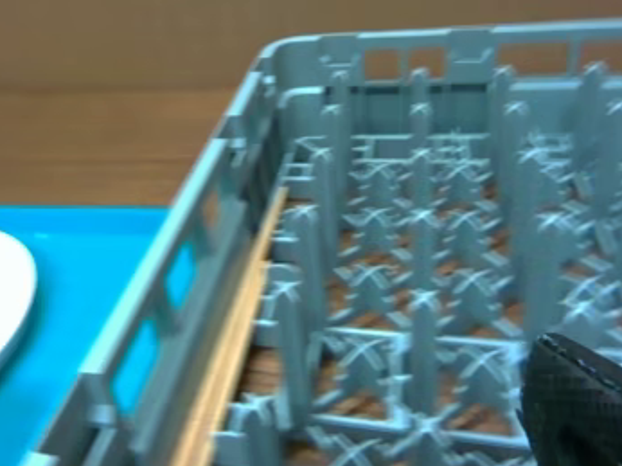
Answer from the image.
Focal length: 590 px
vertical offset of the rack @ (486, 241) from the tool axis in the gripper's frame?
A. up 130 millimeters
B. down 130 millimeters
B.
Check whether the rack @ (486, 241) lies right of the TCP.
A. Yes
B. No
A.
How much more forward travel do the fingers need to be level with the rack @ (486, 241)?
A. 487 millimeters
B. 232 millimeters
B.
